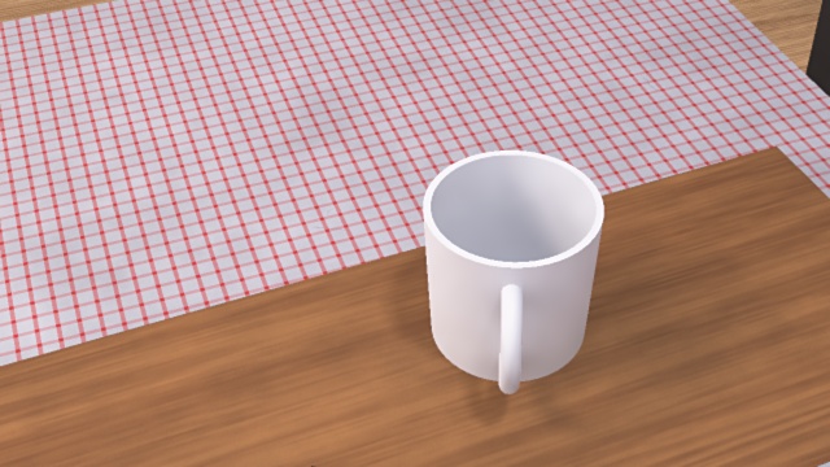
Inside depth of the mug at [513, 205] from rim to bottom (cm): 7.9
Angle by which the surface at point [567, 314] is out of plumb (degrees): 2
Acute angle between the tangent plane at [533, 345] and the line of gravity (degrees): 2
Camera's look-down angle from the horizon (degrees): 42
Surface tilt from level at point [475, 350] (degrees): 88
